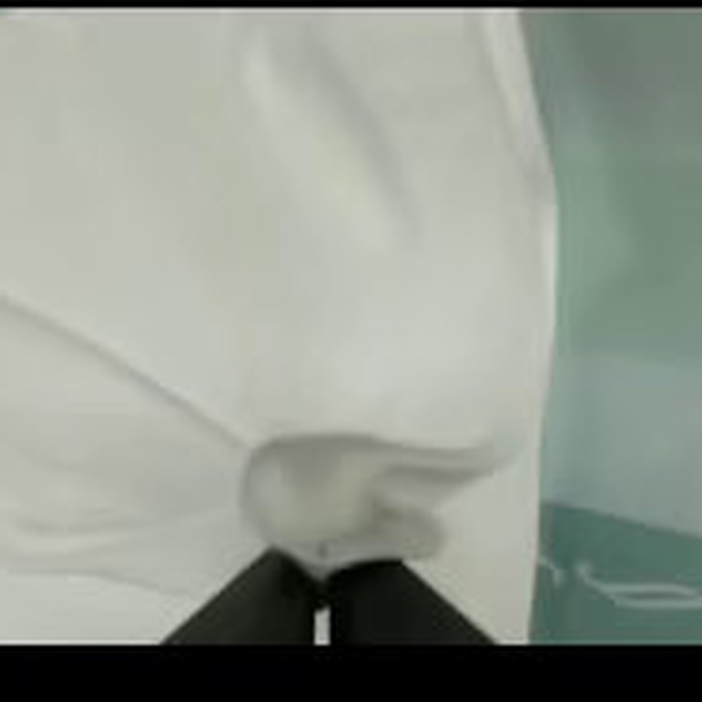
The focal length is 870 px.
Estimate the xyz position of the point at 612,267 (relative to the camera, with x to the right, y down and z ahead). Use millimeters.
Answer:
(53, -17, 180)

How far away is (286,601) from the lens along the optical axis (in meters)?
0.145

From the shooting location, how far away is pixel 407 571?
161 mm

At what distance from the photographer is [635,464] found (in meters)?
0.199

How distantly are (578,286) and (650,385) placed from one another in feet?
0.087

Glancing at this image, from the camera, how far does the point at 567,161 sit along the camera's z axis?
0.175 meters

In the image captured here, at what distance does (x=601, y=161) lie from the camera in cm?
17.2

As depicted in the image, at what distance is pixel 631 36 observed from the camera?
16.0 cm

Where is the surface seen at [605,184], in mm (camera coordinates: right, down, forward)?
(50, -33, 173)

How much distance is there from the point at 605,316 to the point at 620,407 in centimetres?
2.2

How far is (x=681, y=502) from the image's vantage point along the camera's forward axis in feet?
0.652

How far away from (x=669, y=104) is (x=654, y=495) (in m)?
0.087

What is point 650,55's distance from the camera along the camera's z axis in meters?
0.160

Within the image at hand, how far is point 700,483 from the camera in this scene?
0.637ft

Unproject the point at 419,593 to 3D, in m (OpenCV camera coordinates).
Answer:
(0.012, 0.042, 0.150)
